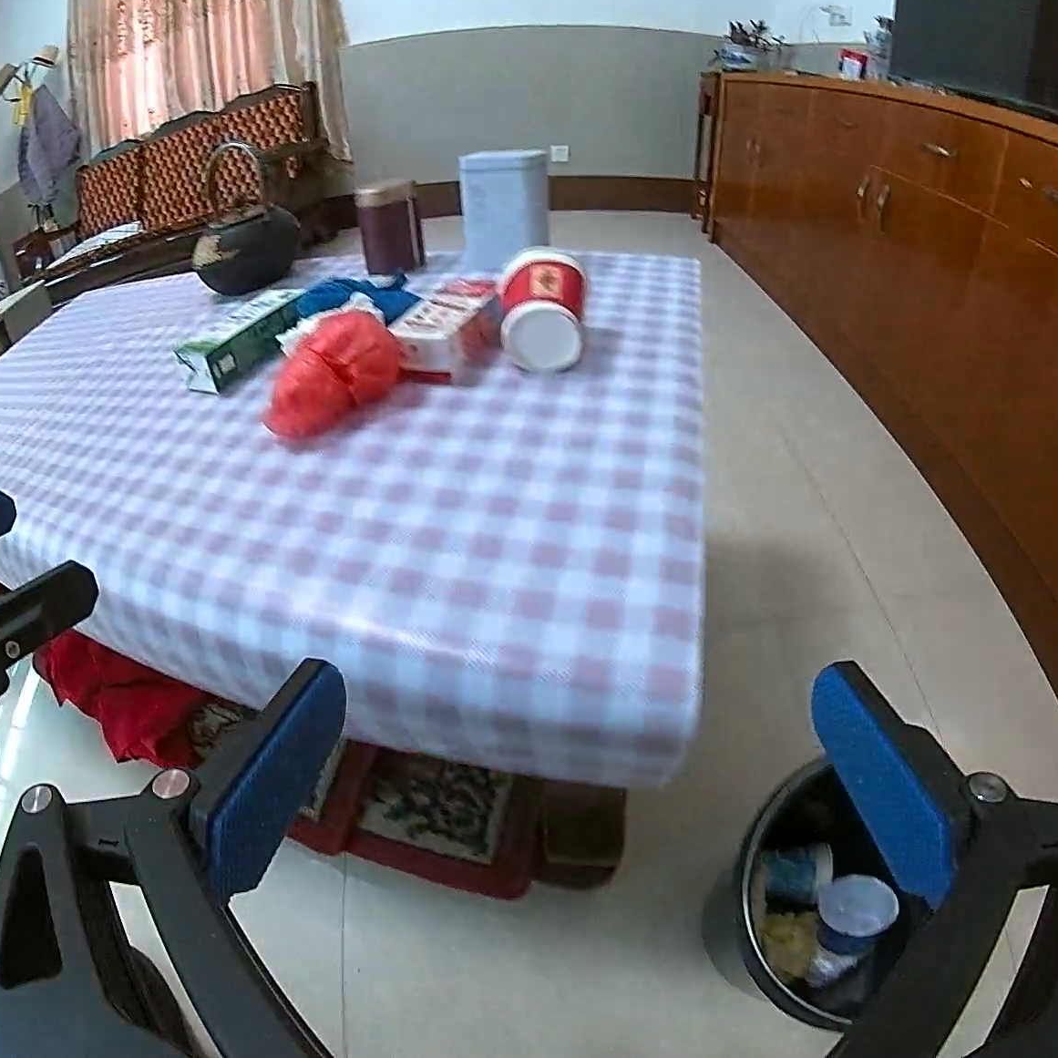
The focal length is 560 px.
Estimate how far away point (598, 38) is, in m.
1.893
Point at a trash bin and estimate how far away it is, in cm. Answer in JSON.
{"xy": [811, 808], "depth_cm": 42.4}
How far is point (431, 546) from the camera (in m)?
0.252
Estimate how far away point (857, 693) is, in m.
0.090
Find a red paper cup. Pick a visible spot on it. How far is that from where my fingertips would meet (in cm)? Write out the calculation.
Where the fingertips would meet: at (582, 655), depth: about 12.9 cm
Red paper cup: at (543, 282), depth: about 35.5 cm
Forward = object depth - fingertip depth = 35.5 - 12.9 = 22.6 cm
Right of the fingertips: about -2.4 cm
Down from the fingertips: about -18.3 cm
Distance = sqrt(forward^2 + right^2 + down^2) = sqrt(22.6^2 + (-2.4)^2 + (-18.3)^2) = 29.2 cm
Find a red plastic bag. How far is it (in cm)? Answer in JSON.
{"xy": [345, 364], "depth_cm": 32.1}
